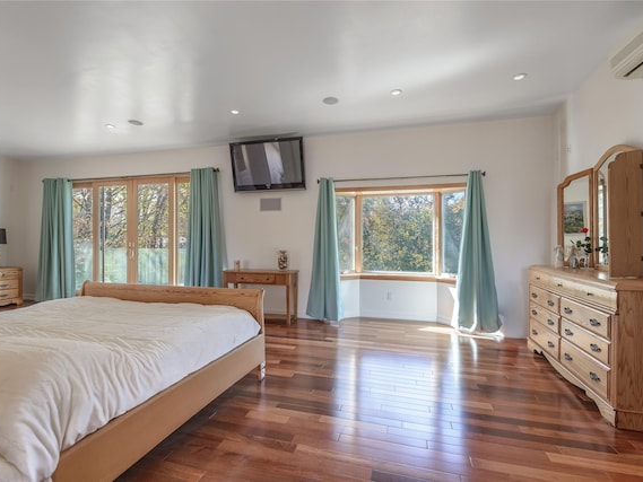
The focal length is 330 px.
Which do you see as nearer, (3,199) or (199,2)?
(199,2)

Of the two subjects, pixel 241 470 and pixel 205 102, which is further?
pixel 205 102

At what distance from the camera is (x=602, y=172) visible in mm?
2905

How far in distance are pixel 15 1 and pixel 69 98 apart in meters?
1.52

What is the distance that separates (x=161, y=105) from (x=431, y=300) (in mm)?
4222

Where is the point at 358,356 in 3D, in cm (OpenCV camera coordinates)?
(37, 115, 328)

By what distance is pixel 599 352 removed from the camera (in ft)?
7.41

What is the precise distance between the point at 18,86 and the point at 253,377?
355 centimetres

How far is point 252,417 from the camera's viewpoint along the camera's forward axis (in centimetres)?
212

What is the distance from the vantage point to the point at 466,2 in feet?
6.81

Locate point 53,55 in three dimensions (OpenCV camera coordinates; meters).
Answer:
(-2.15, -1.49, 2.54)

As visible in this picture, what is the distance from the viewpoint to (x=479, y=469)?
1.69 meters

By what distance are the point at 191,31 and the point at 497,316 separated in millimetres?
4215

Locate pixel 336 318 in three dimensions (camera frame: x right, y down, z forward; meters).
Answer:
(0.19, 1.07, 4.48)

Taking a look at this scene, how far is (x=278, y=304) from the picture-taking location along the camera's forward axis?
4876 mm

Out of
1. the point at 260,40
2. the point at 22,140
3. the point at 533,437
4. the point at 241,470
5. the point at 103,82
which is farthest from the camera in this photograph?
the point at 22,140

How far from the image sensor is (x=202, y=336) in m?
2.03

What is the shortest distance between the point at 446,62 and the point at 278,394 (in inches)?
118

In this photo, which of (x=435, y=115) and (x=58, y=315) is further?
(x=435, y=115)

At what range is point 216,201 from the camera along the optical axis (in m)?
4.94

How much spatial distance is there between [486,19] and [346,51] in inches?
38.2

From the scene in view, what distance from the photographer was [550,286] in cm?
298

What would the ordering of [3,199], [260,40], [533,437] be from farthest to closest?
[3,199], [260,40], [533,437]
